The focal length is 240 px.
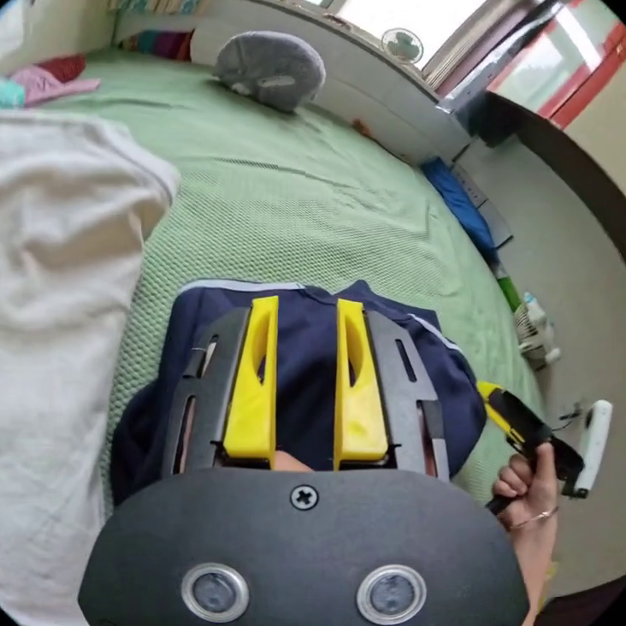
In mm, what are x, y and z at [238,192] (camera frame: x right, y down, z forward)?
(-113, -182, 329)

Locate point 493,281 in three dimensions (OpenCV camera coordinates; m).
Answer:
(0.765, -0.133, 0.848)

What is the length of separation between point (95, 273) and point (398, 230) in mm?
573

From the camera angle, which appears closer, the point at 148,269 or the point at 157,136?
the point at 148,269

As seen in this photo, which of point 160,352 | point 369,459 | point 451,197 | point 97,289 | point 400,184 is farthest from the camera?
point 451,197

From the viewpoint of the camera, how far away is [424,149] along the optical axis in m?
1.143

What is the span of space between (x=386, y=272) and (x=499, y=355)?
1.429 ft

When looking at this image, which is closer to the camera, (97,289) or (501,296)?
(97,289)

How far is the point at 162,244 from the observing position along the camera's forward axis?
0.750ft

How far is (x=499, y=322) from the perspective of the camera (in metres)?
0.641

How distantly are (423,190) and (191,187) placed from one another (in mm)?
1009

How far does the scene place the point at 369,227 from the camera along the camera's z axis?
46.7 cm

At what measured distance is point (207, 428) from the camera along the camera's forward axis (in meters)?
0.064

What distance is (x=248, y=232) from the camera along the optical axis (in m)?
0.299

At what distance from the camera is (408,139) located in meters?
1.090

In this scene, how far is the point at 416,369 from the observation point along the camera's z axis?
0.086 meters

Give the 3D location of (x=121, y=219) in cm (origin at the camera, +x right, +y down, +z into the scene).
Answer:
(-11.3, -5.6, 11.0)

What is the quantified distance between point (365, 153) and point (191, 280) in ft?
2.921

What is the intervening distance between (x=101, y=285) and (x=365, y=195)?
23.83 inches

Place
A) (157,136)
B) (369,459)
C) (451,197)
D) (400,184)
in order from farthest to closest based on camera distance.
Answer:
(451,197) > (400,184) > (157,136) > (369,459)

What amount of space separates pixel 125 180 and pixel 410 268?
0.482 m

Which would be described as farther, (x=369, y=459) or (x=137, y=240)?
(x=137, y=240)

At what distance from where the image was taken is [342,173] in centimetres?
58.4
